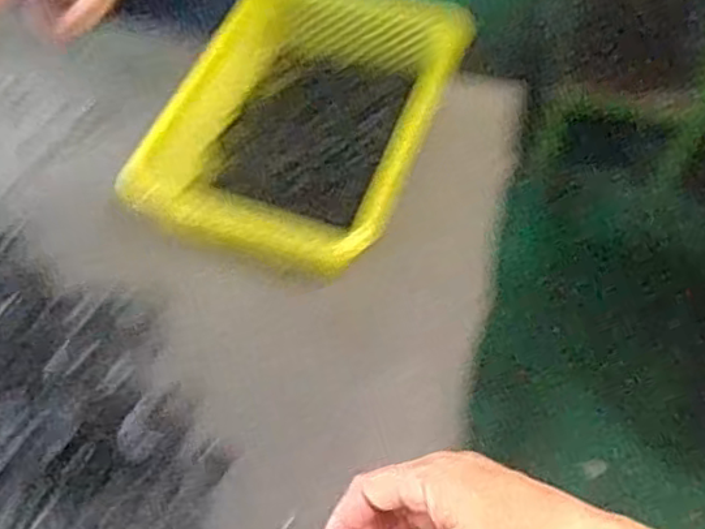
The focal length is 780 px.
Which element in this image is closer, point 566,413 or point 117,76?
point 117,76

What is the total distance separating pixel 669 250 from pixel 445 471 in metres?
1.408

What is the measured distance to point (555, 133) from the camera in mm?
1681

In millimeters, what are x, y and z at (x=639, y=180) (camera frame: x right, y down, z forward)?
(590, -173, 1607)

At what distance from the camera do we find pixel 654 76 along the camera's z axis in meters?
1.566

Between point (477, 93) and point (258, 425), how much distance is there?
0.579 metres

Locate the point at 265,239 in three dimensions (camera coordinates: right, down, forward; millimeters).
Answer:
(-82, -24, 738)

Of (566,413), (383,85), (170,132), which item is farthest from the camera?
(566,413)

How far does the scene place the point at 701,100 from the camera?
1.472 m

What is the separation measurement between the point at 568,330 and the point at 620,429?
0.219m

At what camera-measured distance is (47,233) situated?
89.3 centimetres

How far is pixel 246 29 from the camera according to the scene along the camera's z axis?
0.933m

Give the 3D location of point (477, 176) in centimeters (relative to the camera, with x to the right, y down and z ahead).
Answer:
(17.4, -12.2, 108.9)

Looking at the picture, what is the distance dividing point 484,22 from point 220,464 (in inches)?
56.16

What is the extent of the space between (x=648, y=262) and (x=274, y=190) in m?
1.031

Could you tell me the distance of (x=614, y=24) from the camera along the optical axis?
1.636 m

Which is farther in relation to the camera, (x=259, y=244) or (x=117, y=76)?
(x=117, y=76)

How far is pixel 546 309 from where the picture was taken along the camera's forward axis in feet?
5.251

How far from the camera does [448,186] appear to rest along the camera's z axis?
43.27 inches

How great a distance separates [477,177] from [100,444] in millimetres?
626

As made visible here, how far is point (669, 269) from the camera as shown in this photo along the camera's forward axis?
1609 mm

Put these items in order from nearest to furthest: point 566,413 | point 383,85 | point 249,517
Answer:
1. point 249,517
2. point 383,85
3. point 566,413

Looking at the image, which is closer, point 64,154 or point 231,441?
point 231,441
